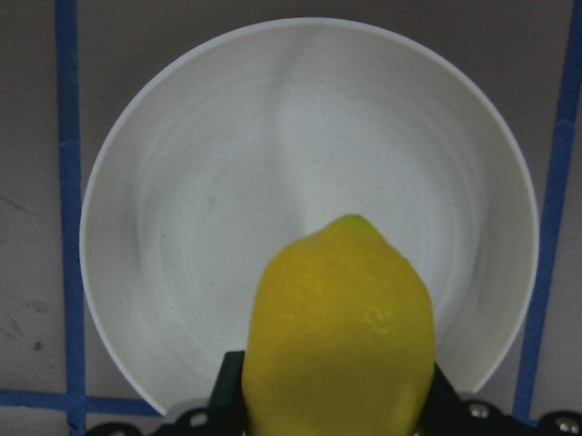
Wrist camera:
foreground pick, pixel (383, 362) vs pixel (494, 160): Pixel (383, 362)
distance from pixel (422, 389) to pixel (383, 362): 2 cm
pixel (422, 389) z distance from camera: 13 cm
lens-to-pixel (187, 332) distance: 21 cm
